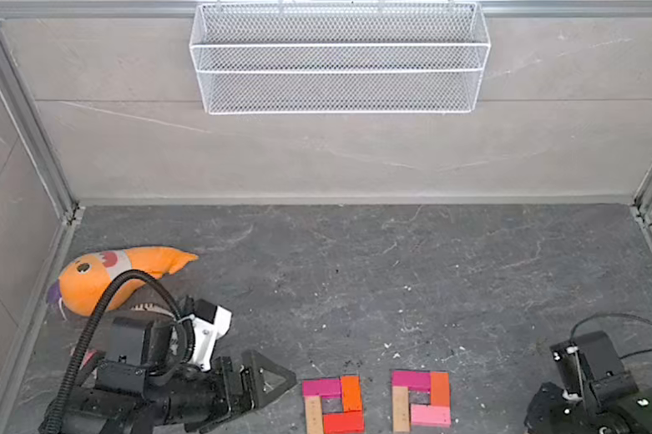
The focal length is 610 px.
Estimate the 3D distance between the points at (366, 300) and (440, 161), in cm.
33.3
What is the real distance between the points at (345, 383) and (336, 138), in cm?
46.3
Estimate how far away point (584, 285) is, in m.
1.109
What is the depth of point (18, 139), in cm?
110.2
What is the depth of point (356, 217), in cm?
121.3
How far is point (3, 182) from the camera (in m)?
1.029
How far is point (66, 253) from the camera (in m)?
1.181
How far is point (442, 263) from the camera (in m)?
1.140
